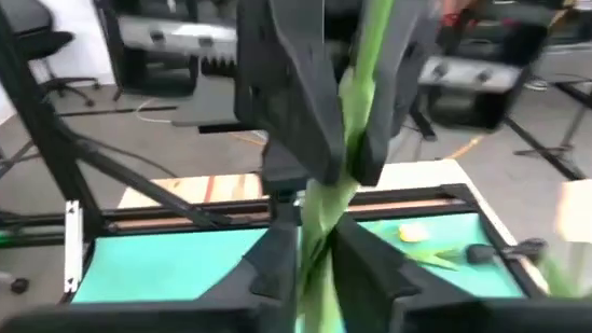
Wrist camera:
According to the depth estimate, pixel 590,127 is 2.5 meters from the camera.
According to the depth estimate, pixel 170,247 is 0.6 meters from the camera.
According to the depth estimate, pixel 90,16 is 3.0 meters from the camera.
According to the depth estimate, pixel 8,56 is 0.4 meters from the camera.
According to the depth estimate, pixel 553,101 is 2.9 meters from the camera.
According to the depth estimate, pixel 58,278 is 1.6 meters from the camera.
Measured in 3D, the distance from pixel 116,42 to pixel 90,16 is 3.6 meters.
